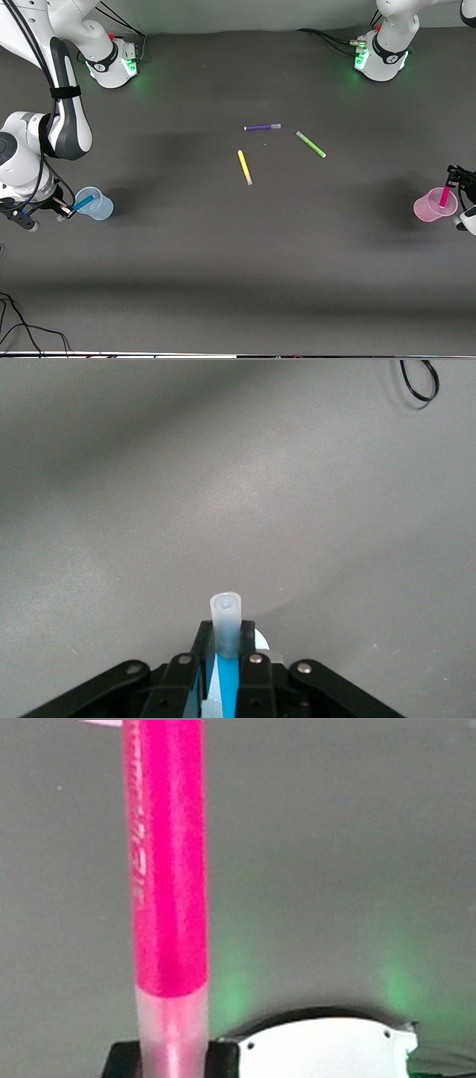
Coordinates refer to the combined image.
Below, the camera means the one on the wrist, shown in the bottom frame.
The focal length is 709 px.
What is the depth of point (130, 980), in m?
0.538
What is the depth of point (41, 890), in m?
0.423
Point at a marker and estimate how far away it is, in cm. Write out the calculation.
Position in the image: (161, 764)
Edges: (126, 812), (205, 810)
Apparent span = sqrt((205 - 126)^2 + (812 - 810)^2) = 79 px
Physical span: about 1.4 cm
Depth = focal length * physical span / apparent span = 709 * 1.4 / 79 = 12.6 cm
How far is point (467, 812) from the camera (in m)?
0.384
